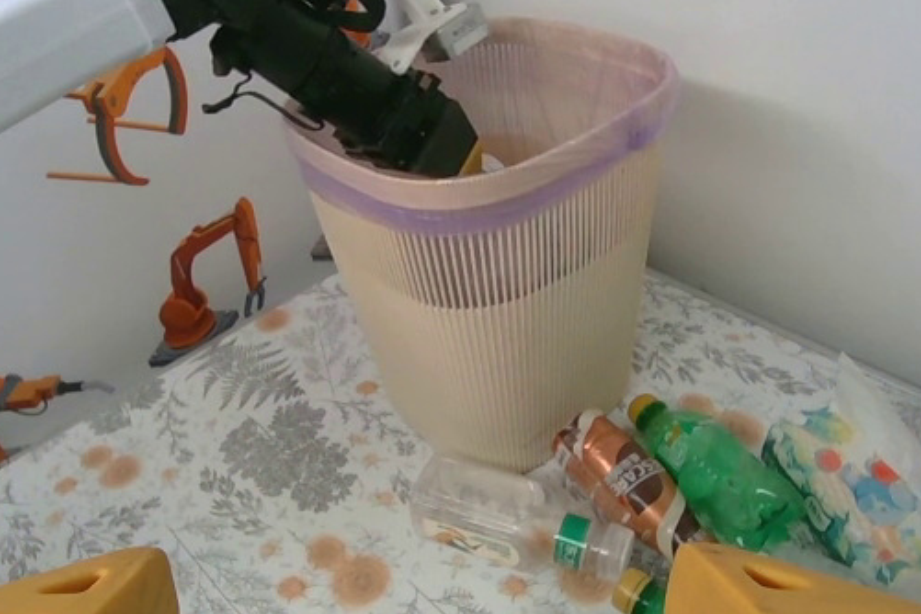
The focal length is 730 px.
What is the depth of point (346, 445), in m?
0.679
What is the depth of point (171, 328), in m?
0.879
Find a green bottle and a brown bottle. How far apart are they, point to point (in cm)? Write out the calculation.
Green bottle: pixel (736, 495), depth ≈ 51.3 cm
Brown bottle: pixel (629, 489), depth ≈ 52.8 cm
Offset across the image ≈ 7.2 cm
Depth offset = 52.8 - 51.3 = 1.5 cm
Straight-line distance = √(offset across the image² + depth offset²) = √(7.2² + 1.5²) = 7.4 cm
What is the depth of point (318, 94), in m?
0.476
